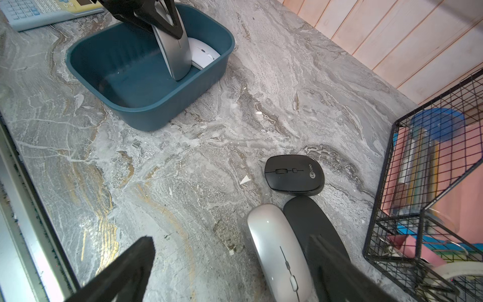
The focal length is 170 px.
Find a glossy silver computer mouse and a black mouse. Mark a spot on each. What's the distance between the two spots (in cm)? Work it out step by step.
Glossy silver computer mouse: pixel (277, 247), depth ≈ 20.9 cm
Black mouse: pixel (294, 173), depth ≈ 25.3 cm
Offset in the image plane ≈ 8.7 cm
Depth offset = 25.3 - 20.9 = 4.4 cm
Total distance = √(offset in the image plane² + depth offset²) = √(8.7² + 4.4²) = 9.7 cm
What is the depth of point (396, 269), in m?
0.239
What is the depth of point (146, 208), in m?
0.226
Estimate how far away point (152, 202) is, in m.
0.229
